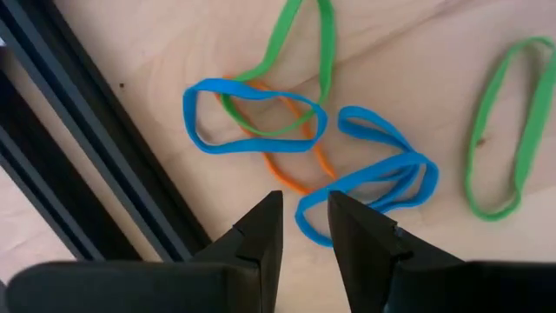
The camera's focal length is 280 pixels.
Q: Along the viewing direction, how far away is pixel (62, 134), in cm? Leave out the unit.
A: 15.5
Q: how far apart pixel (319, 57) and pixel (349, 226)
Answer in cm. Leave out the unit.
A: 7.5
Q: Note to self: check how much farther pixel (319, 57) is from the camera than pixel (349, 226). Answer in cm. Leave out the unit.
A: 3.8
Q: Give me the range from the camera to pixel (144, 79). Answer in cm. Leave out the unit.
A: 14.1
Q: depth of pixel (355, 256)
Answer in cm. Leave out the unit.
A: 8.0
